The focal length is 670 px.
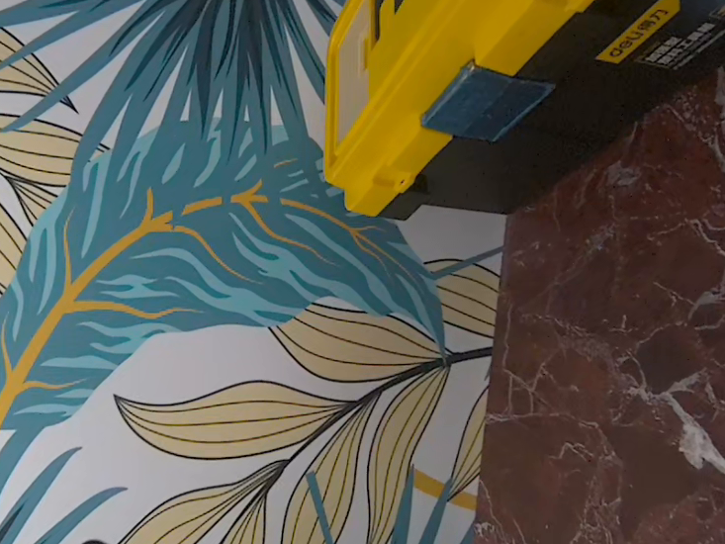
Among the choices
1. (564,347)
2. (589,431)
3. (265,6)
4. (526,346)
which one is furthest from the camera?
(265,6)

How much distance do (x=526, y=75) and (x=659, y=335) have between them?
0.182m

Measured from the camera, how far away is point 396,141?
0.495 meters

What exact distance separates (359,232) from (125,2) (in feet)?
0.983

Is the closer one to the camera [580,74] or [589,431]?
[580,74]

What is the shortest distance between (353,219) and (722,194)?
1.048ft

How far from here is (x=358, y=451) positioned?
2.198 feet

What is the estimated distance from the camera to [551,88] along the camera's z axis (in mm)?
428

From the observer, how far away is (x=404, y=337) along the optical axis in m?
0.687

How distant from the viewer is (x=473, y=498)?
2.345 ft

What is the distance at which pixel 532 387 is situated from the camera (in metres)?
0.583

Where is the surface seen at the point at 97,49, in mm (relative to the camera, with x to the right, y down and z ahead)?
(-243, -188, 577)

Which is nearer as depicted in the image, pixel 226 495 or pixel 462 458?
pixel 226 495

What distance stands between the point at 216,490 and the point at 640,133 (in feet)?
1.474

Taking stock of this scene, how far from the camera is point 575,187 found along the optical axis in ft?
1.851

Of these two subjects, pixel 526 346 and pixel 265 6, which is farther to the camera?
pixel 265 6

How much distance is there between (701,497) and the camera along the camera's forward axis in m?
0.425

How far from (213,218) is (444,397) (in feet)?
0.956

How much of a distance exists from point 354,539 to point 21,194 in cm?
44.4

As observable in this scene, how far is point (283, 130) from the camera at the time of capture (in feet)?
2.103

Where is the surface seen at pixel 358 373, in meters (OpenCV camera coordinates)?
(-0.009, 0.094, 0.670)

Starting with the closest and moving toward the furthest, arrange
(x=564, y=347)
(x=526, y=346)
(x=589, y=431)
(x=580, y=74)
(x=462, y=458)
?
(x=580, y=74) → (x=589, y=431) → (x=564, y=347) → (x=526, y=346) → (x=462, y=458)

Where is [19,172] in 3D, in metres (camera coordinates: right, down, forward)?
(-0.305, -0.082, 0.549)
